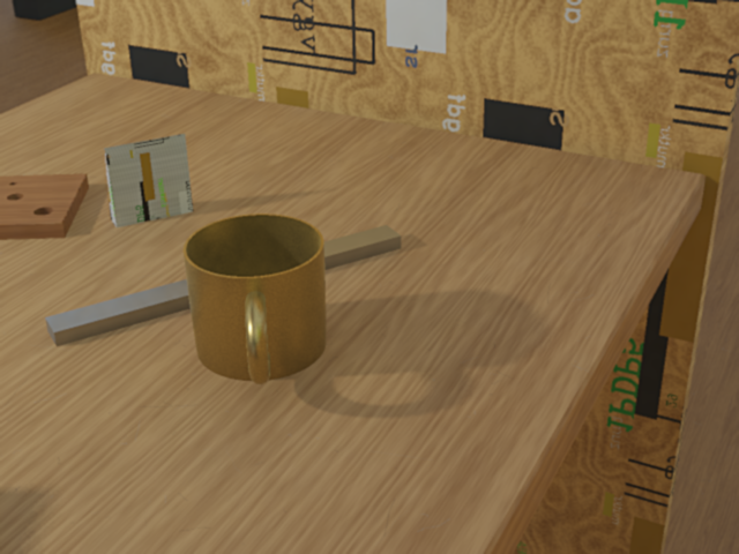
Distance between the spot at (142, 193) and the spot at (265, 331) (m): 0.245
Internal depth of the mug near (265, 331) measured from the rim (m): 0.056
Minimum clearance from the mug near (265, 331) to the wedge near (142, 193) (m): 0.145
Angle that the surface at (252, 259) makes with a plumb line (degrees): 1
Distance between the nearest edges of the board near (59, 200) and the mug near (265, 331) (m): 0.159
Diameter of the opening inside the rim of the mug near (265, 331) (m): 0.071
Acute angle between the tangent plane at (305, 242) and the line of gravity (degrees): 0
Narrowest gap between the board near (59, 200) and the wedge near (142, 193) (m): 0.025
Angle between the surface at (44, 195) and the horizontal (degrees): 0
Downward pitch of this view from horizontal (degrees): 29
